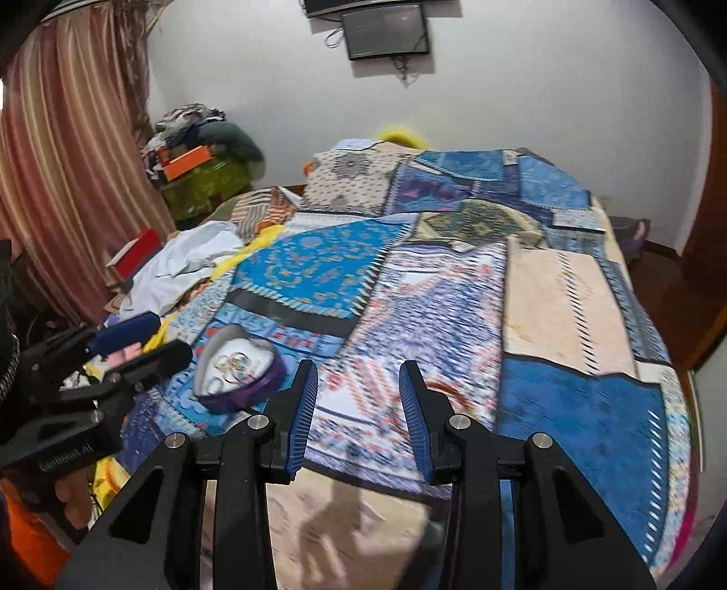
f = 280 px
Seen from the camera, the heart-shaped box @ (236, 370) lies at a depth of 263 mm.
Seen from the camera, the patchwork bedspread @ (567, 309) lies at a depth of 253 mm.
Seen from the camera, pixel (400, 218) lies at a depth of 512 mm.
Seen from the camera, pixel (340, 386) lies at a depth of 220 mm.
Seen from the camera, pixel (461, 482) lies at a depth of 53 mm.
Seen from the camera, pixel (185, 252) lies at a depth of 817 mm.
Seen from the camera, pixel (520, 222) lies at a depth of 440 mm.
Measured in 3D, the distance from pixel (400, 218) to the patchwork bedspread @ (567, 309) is 344 mm.
